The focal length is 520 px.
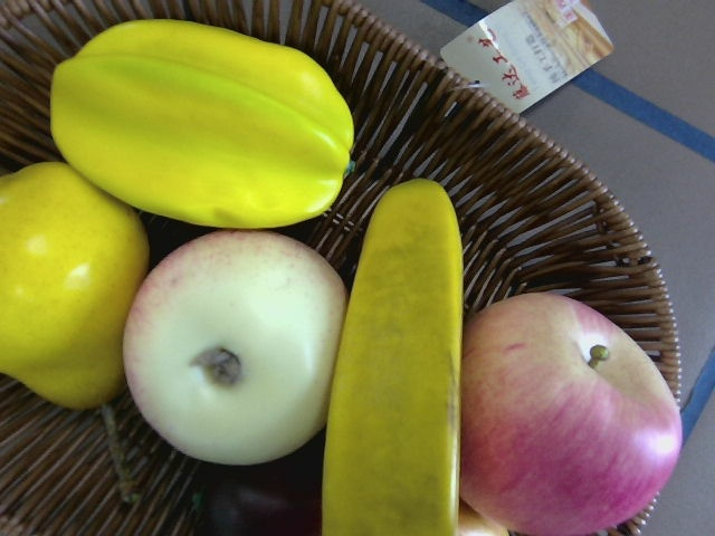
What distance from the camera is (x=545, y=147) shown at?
7.55 inches

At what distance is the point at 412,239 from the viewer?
0.543 feet

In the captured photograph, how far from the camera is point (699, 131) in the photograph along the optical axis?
0.24 meters

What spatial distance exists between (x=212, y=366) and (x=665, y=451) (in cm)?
14.0

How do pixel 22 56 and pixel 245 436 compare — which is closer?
pixel 245 436

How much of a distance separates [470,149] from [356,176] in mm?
50

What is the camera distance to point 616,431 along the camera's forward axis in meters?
0.15

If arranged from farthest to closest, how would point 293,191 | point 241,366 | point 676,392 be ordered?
point 676,392 → point 293,191 → point 241,366

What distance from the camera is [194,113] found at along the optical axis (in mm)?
162

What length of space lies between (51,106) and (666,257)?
263 mm

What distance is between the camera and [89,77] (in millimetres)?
163

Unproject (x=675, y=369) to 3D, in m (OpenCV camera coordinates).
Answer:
(0.124, 0.040, 0.201)

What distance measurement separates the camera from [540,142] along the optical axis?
191 millimetres

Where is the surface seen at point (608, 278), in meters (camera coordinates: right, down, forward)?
(0.101, 0.005, 0.210)

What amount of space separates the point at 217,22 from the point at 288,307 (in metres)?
0.12

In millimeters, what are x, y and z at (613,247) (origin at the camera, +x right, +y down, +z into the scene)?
(100, -7, 202)

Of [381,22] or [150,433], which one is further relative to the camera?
[150,433]

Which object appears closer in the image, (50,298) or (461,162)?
(50,298)

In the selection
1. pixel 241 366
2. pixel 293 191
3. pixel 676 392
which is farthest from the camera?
pixel 676 392

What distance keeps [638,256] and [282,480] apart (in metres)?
0.16

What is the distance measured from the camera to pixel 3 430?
19.9cm

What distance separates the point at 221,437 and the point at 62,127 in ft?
0.37

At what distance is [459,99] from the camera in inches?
7.49
